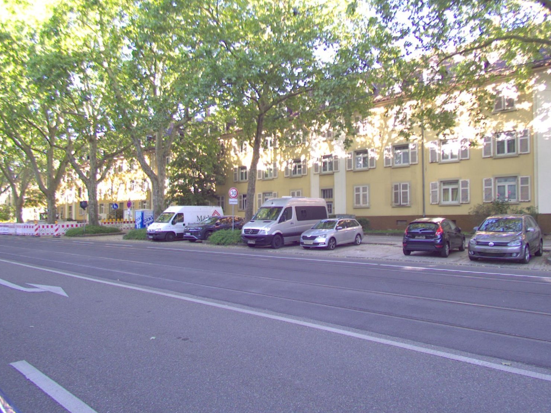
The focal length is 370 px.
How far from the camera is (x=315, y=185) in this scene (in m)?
32.8

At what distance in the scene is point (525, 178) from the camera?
892 inches

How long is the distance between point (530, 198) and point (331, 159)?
1493 centimetres

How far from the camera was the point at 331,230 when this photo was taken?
17.8 m

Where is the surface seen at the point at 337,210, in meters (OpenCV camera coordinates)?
(5.33, 0.35, 31.25)

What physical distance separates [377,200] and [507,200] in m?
8.92

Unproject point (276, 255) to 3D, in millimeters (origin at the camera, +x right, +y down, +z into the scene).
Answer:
(78, 1937, 14928)

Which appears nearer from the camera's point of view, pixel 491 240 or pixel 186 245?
pixel 491 240

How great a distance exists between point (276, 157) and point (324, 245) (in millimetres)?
19950

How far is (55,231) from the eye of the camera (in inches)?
1325

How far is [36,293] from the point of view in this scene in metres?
7.51

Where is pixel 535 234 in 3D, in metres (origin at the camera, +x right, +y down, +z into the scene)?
(8.98, 0.94, 12.49)

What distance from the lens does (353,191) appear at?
30426 millimetres

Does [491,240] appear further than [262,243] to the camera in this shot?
No

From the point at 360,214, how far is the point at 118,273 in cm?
2304

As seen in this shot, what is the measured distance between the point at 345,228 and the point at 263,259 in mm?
6689

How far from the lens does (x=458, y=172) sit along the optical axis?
25.3 metres

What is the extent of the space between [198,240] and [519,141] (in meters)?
21.0

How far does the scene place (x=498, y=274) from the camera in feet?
29.7

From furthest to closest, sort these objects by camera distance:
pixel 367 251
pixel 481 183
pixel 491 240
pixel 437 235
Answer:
pixel 481 183, pixel 367 251, pixel 437 235, pixel 491 240

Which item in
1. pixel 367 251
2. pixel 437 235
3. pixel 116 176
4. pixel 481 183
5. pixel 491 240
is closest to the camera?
pixel 491 240

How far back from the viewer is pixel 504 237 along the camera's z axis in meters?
11.7
